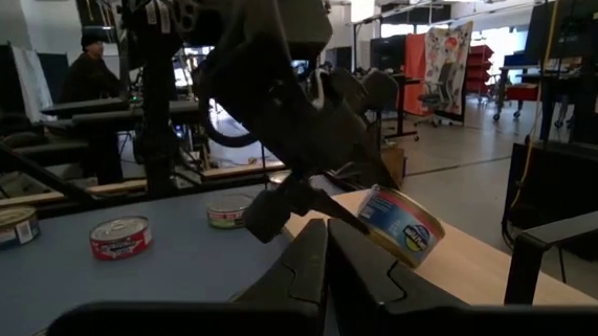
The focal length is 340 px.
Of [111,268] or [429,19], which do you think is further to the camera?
[429,19]

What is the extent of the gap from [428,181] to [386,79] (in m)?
2.988

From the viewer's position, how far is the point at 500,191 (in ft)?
9.155

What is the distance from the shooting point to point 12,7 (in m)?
4.255

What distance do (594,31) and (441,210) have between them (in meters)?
1.412

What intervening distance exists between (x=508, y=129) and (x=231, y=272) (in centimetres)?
553.0

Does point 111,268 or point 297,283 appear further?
point 111,268

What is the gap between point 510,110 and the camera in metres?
5.404

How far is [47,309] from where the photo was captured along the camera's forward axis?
1.241ft

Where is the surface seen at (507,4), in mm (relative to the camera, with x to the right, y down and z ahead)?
(2701, -2117, 4461)

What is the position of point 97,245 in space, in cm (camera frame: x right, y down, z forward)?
(-28.6, 11.0, 47.2)

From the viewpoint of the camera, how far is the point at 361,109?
0.305m

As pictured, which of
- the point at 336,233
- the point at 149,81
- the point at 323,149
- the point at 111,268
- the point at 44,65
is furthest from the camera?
the point at 44,65

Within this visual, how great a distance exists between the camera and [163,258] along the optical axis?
480mm

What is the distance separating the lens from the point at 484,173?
3.223 meters

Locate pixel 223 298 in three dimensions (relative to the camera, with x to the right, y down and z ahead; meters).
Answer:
(-0.087, 0.151, 0.387)

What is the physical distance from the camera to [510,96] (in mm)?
4972

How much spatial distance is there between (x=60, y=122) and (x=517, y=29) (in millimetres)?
5172

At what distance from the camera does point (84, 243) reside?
0.532 meters

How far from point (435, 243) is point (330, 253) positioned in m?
0.281

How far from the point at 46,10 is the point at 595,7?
18.777 feet

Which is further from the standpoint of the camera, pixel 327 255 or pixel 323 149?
pixel 323 149

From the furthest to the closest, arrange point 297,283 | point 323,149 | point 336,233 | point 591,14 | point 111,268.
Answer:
point 591,14 > point 111,268 > point 323,149 > point 336,233 > point 297,283
